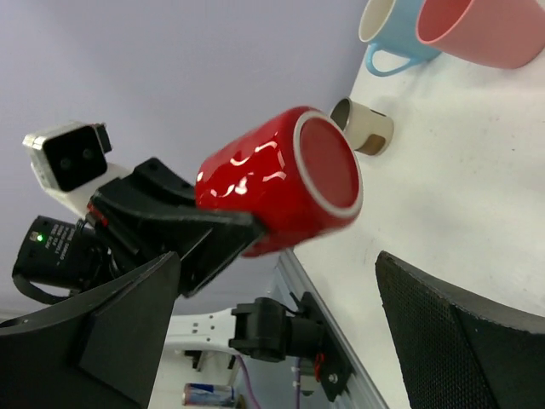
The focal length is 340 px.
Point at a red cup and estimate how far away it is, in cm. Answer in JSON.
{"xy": [290, 172], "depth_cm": 18.5}
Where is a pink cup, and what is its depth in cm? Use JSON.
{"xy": [492, 33], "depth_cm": 29.7}
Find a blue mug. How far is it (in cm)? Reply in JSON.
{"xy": [388, 20], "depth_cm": 41.0}
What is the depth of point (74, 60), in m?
0.60
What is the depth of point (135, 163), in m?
0.68
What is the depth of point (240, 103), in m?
0.69
